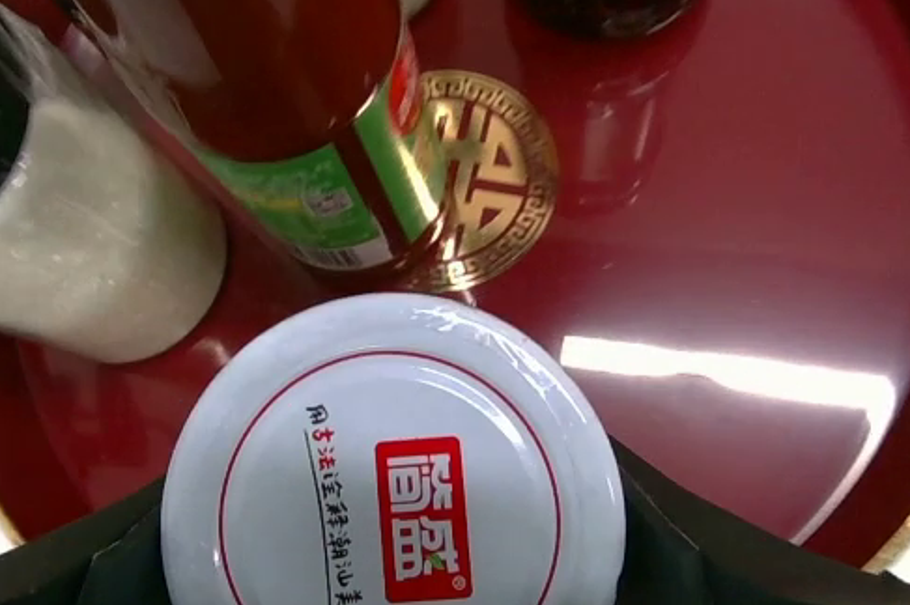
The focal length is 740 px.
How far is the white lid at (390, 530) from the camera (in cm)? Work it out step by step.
True size ≈ 6.0 cm
Edges: (163, 530), (623, 530)
Size in the image = 623 − 163 = 460 px
Distance from the camera = focal length × true size / size in the image = 740 × 6.0 / 460 = 9.7 cm
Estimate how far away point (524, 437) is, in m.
0.094
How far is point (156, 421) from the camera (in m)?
0.215
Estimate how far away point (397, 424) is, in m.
0.094
